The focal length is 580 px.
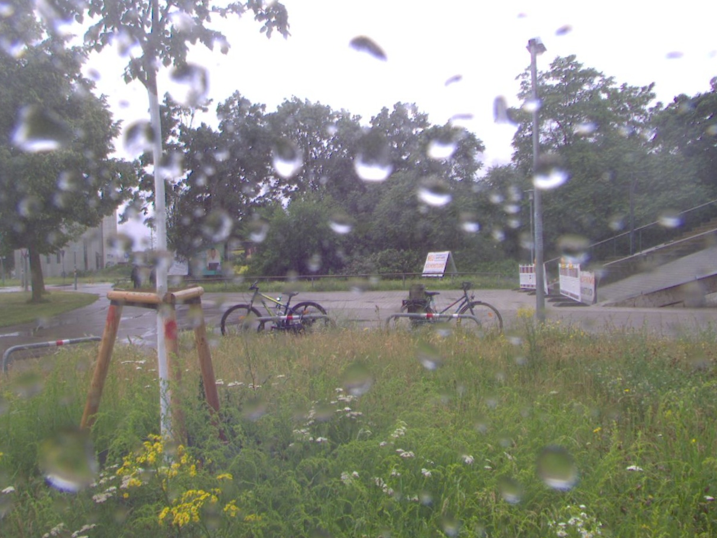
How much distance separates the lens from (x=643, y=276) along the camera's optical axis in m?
18.7

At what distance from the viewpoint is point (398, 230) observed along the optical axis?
41.6m

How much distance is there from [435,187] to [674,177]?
1553cm

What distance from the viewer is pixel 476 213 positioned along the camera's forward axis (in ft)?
138

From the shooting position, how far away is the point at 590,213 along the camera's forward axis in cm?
3883

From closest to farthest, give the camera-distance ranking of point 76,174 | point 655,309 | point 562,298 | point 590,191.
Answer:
point 655,309
point 562,298
point 76,174
point 590,191

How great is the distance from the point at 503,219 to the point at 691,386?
38.7m

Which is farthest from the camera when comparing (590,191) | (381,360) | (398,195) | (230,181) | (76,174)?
(230,181)

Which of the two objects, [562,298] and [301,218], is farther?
[301,218]

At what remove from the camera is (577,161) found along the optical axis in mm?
40416

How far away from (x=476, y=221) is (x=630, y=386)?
3783cm

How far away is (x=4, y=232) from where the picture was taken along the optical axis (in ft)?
90.9

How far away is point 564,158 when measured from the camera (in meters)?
43.0

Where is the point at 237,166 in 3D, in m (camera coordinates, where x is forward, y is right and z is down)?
(49.68, -10.48, -8.52)

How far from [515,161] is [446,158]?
518 centimetres

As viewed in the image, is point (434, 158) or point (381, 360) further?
point (434, 158)

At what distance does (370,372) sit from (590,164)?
37354mm

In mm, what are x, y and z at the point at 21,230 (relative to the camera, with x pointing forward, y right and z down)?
(25534, -15423, -1720)

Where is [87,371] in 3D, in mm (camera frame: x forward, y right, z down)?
(6594, -3193, 1161)

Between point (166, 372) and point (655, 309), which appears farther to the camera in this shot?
point (655, 309)

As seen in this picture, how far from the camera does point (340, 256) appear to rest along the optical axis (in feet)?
144

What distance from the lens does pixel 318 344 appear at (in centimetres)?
780

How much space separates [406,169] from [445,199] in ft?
47.8
